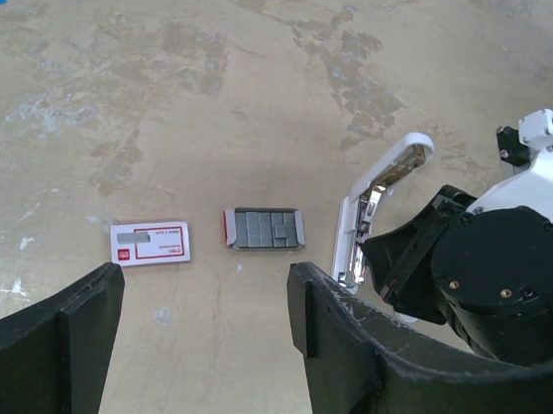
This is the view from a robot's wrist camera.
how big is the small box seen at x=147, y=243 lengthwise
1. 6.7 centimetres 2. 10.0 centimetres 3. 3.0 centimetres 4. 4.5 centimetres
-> 1
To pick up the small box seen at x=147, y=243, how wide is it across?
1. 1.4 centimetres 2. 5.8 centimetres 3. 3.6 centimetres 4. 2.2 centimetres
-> 3
